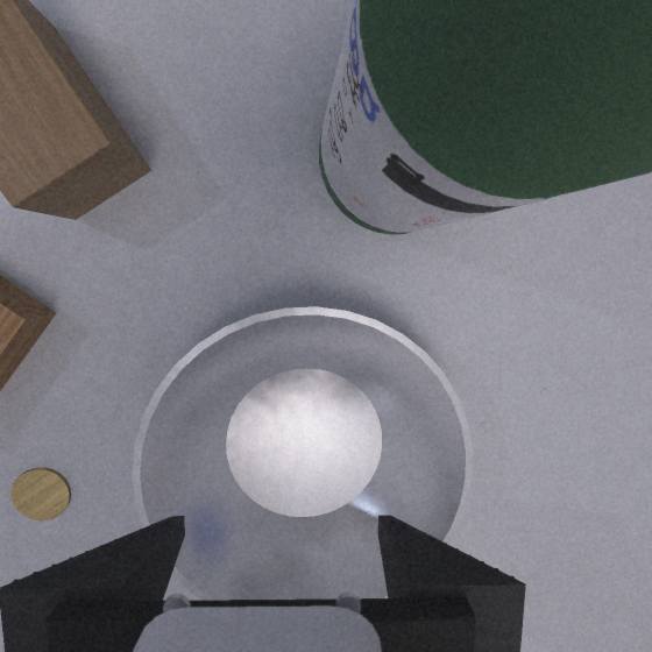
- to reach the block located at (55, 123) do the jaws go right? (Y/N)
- N.
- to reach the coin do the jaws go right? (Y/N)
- N.
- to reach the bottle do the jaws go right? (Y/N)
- Y.
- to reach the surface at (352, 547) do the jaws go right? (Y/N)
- Y.
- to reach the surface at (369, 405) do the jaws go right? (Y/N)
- Y.
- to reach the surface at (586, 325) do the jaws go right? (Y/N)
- Y.
